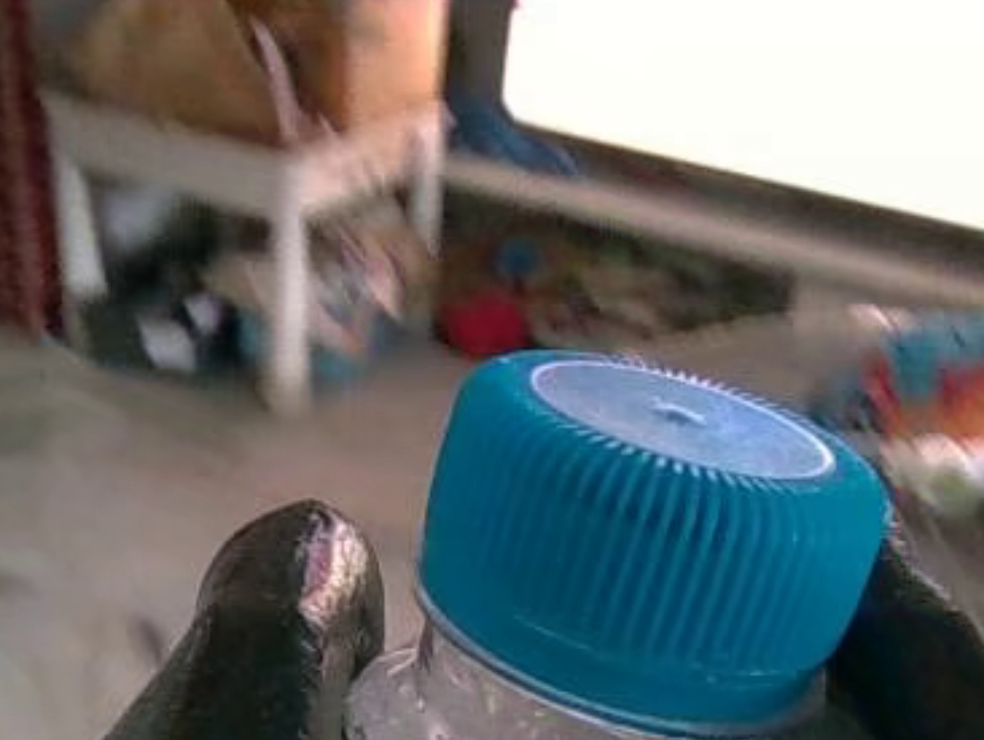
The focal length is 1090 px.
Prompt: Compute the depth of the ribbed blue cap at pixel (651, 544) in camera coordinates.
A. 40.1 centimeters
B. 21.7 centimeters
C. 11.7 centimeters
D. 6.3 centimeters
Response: D

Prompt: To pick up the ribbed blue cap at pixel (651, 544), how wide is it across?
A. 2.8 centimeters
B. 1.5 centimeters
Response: A

